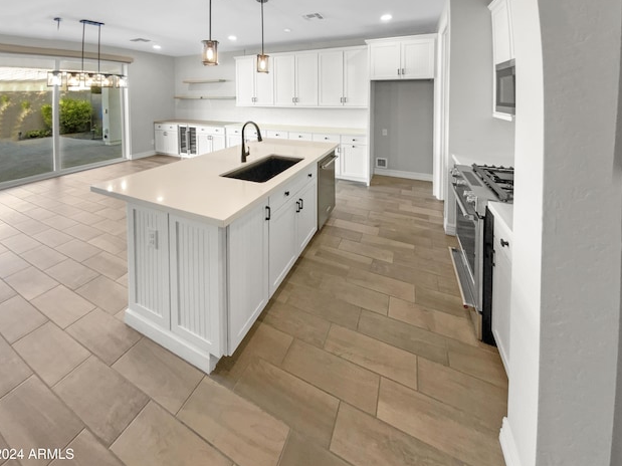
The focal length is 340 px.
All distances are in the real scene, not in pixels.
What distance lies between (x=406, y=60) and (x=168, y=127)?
18.6 ft

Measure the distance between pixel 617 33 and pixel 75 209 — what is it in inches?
213

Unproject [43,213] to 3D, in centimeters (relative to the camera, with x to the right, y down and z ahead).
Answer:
(-344, -25, 441)

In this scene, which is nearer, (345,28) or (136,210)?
(136,210)

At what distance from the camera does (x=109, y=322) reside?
2.22 m

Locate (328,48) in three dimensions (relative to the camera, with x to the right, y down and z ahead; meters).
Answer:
(0.31, -3.28, 6.06)

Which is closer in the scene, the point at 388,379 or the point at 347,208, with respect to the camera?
the point at 388,379

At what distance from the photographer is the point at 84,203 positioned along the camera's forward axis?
15.8 ft

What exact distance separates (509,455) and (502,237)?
0.90 m

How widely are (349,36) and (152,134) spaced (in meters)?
5.25

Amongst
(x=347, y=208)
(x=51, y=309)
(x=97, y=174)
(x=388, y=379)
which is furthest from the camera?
(x=97, y=174)

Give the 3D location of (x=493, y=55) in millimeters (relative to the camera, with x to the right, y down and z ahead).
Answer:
(1718, -1665, 3175)

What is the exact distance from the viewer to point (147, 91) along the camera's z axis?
7968 millimetres

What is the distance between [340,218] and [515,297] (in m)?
3.10

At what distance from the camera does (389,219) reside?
14.0ft

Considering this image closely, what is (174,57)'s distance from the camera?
8454mm

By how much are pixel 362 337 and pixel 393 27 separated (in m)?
5.11

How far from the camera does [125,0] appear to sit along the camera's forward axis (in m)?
4.05

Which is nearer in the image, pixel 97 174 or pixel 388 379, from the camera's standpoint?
pixel 388 379

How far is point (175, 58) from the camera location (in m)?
8.48

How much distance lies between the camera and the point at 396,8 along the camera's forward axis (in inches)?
171

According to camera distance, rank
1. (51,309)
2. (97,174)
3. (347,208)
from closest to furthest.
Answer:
(51,309)
(347,208)
(97,174)

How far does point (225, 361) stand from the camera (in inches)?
74.5
